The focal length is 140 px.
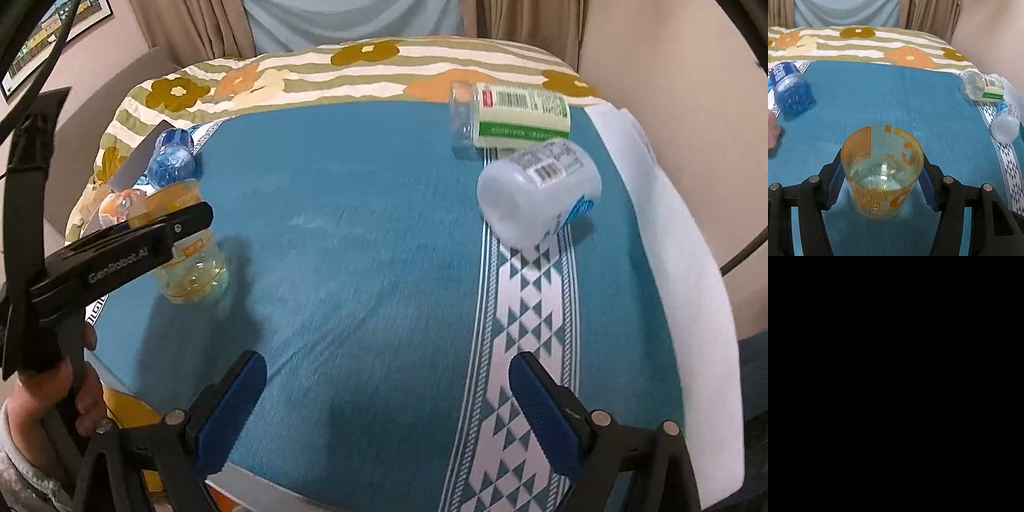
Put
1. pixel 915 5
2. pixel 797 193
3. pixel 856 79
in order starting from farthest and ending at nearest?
pixel 915 5, pixel 856 79, pixel 797 193

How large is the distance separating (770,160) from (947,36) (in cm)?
151.8

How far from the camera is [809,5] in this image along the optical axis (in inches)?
30.11

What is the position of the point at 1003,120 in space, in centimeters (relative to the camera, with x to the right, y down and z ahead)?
(18.9, -0.9, 19.7)

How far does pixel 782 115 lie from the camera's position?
177 millimetres

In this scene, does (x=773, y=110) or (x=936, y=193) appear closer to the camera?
(x=936, y=193)

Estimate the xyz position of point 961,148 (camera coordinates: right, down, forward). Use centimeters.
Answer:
(10.1, 3.4, 20.3)

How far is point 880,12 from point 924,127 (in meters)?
1.381

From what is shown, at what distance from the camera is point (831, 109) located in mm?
204

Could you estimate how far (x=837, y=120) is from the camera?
0.635 feet

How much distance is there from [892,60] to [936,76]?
1.364 ft

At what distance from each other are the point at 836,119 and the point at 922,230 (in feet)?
0.618

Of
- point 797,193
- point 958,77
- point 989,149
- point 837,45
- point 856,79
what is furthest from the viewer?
point 837,45

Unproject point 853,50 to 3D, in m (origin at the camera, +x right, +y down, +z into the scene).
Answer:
(-0.223, -0.411, 0.654)

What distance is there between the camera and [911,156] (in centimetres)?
10.8

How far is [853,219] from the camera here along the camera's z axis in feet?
0.413

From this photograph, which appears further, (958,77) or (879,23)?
(879,23)

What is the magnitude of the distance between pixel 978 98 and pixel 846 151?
0.903 ft

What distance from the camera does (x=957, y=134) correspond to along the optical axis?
0.714 feet

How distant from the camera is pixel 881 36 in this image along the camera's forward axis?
79.0cm

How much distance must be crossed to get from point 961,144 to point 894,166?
137 millimetres

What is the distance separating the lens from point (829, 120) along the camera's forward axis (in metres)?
0.191

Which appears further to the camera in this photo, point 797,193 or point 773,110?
point 773,110
